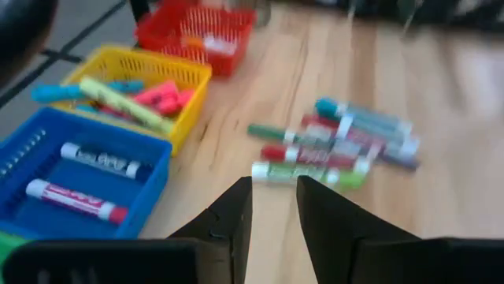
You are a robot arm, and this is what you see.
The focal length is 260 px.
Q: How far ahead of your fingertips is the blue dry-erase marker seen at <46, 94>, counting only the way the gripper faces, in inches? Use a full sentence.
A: Moving straight along its axis, the tool tip reaches the level of the blue dry-erase marker seen at <46, 94> after 6.4 inches.
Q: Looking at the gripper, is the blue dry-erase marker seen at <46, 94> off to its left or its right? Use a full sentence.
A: Compared with the jaws, the blue dry-erase marker seen at <46, 94> is off to the left.
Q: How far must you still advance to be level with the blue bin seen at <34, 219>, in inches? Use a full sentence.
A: Projected onto the approach axis, the distance from the fingertips to the blue bin seen at <34, 219> comes to 4.4 inches.
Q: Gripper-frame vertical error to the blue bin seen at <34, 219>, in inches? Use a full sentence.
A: The up/down offset of the blue bin seen at <34, 219> from the tool axis, in the gripper's own frame, is 3.9 inches down.
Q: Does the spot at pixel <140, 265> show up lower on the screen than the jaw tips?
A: Yes.
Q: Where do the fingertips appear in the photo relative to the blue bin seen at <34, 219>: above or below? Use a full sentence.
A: In the photo, the fingertips are above the blue bin seen at <34, 219>.
